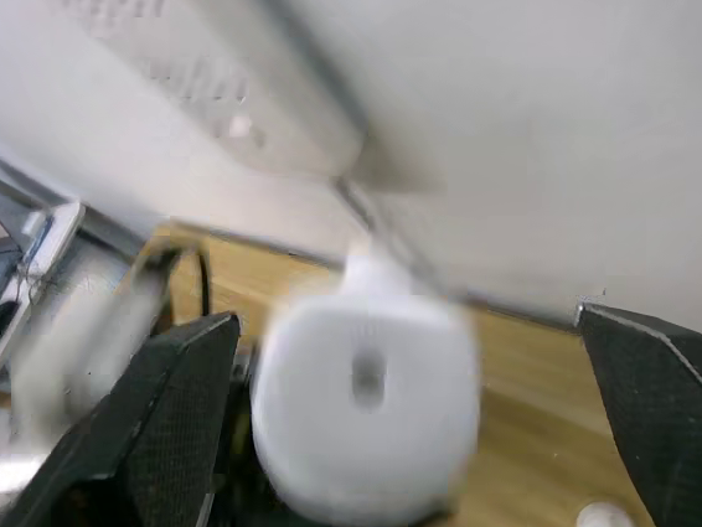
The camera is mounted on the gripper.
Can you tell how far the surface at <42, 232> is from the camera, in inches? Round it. I'd say 39 in.
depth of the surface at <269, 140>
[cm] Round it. The camera is 22 cm from the surface at <269, 140>.
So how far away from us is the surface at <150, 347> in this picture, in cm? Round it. It's about 8 cm away.
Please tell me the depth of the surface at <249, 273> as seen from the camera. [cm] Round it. Somewhere near 50 cm.
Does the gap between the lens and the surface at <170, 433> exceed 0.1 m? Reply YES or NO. NO
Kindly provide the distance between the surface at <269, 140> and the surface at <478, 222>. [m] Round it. Roughly 0.12 m.
